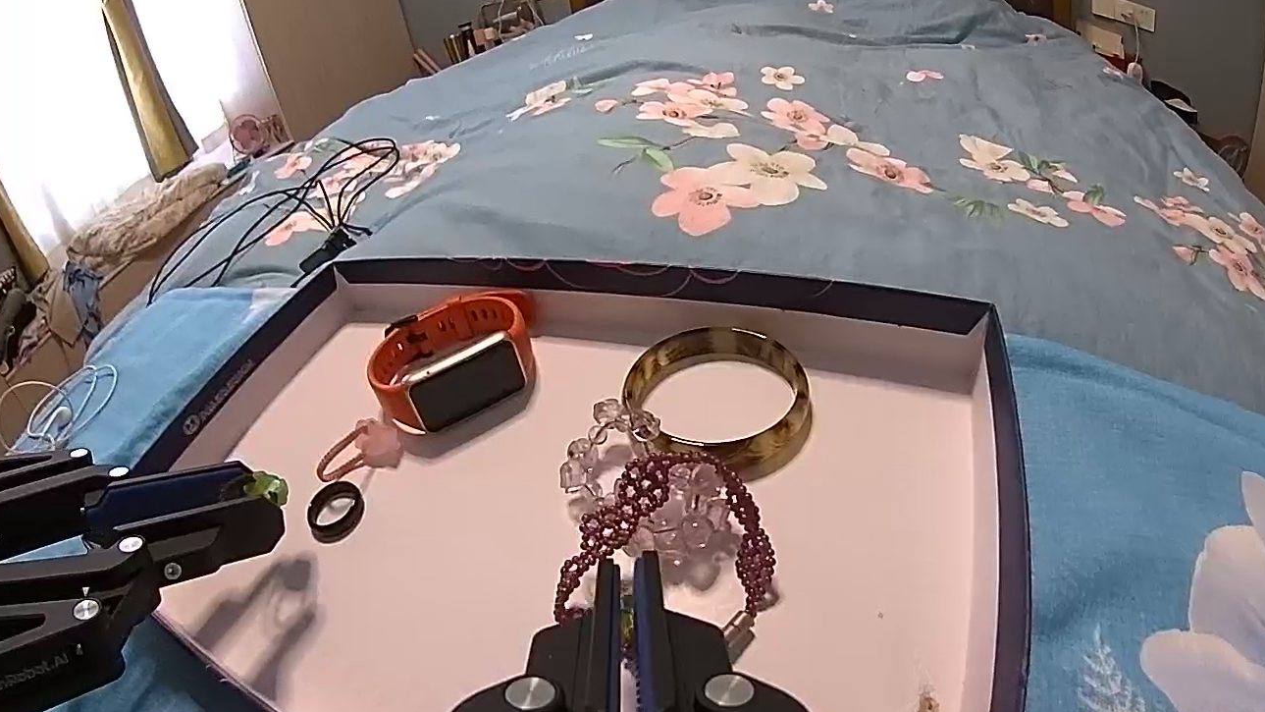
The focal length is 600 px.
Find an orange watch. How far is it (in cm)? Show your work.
Position in the image: (460, 356)
Edges: (376, 394), (528, 329)
Size in the image = sqrt((528 - 376)**2 + (394 - 329)**2) = 165 px
Actual size ~ 6.1 cm
Distance = focal length * actual size / size in the image = 600 * 6.1 / 165 = 22.2 cm
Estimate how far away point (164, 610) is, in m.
0.177
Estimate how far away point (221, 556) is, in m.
0.140
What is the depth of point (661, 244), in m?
0.409
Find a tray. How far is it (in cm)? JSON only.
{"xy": [897, 520], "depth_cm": 15.9}
